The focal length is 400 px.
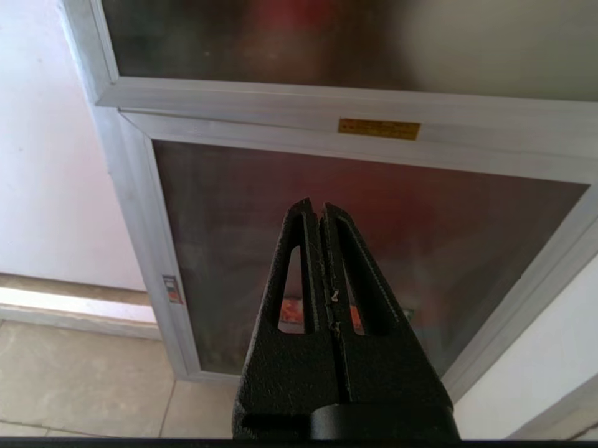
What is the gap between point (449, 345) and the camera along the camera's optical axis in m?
0.81

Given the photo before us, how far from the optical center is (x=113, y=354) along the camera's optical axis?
4.002 ft

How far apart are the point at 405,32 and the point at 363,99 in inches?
3.05

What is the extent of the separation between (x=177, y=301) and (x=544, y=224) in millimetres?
620

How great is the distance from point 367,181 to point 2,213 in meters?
0.92

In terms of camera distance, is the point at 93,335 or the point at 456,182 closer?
the point at 456,182

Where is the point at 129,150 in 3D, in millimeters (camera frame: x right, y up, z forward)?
(-223, 97, 527)

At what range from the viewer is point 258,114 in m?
0.47

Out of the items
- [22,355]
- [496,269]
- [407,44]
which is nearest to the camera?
[407,44]

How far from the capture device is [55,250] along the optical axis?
1.04 m

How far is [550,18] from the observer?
0.40m

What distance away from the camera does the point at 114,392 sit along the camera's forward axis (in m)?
1.14

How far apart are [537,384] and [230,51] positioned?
71.8cm

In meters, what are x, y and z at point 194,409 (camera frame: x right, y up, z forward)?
(-0.294, -0.522, 1.122)

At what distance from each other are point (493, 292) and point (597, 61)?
0.38m

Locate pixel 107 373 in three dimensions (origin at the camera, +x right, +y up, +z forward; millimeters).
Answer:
(-569, -444, 1178)

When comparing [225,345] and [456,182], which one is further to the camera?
[225,345]

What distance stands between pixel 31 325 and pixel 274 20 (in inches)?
50.75

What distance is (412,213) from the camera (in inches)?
22.33

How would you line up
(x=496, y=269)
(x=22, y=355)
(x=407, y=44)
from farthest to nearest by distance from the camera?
(x=22, y=355)
(x=496, y=269)
(x=407, y=44)

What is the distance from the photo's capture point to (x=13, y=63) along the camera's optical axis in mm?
681

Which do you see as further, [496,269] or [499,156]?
[496,269]

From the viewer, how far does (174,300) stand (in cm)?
76.7
